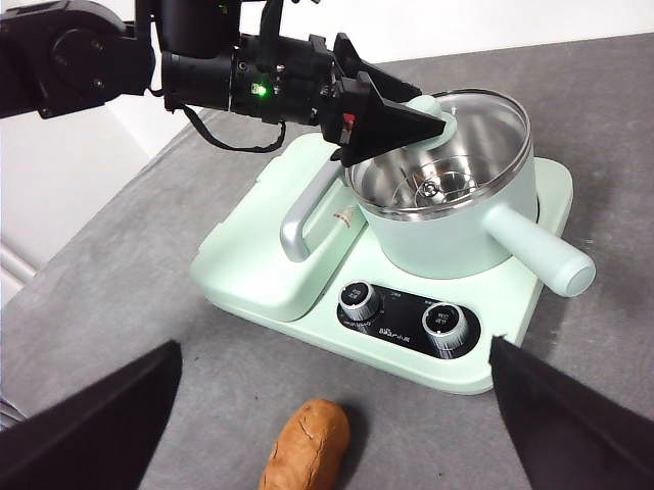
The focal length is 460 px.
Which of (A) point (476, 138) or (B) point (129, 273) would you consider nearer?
(A) point (476, 138)

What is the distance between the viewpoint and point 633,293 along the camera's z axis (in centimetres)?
39.2

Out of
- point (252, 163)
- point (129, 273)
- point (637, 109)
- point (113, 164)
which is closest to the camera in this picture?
point (637, 109)

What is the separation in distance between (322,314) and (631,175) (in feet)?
1.131

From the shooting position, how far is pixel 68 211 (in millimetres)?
1412

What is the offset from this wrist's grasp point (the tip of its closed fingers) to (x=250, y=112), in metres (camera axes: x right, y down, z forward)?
(-0.062, -0.124, 0.209)

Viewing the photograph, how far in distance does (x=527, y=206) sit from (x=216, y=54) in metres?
0.262

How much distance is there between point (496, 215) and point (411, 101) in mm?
115

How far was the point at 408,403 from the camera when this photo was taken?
1.333ft

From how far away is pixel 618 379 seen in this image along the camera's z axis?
354 millimetres

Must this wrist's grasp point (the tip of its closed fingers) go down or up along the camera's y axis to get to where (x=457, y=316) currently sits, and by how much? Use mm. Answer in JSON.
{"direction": "down", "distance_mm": 27}

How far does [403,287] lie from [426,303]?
0.032m

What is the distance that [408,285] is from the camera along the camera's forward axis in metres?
0.421

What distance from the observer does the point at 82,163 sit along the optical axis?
143.6cm

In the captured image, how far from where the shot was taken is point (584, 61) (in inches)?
24.53

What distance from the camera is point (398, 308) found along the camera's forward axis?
40.6cm

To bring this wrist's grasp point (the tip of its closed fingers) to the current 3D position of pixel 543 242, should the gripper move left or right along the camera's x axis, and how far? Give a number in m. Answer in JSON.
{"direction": "right", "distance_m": 0.141}

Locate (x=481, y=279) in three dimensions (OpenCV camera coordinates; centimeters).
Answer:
(12.5, 3.0, 39.5)

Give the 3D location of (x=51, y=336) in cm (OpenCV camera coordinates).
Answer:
(-42.1, 13.8, 68.8)

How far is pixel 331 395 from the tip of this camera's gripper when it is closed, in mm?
339

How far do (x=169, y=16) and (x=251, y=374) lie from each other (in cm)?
35.0

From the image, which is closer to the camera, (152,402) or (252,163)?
(152,402)

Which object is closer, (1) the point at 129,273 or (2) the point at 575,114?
(2) the point at 575,114

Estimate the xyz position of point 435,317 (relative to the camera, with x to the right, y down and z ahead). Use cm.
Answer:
(8.0, 5.9, 36.6)

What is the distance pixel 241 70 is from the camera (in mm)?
313

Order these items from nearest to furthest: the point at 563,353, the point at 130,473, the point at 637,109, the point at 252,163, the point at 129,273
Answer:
1. the point at 130,473
2. the point at 563,353
3. the point at 637,109
4. the point at 129,273
5. the point at 252,163

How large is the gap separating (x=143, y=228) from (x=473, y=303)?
0.612 meters
